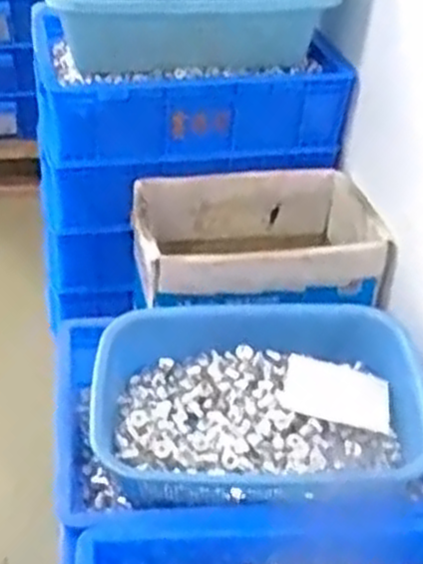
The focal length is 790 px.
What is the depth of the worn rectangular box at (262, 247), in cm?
105.2
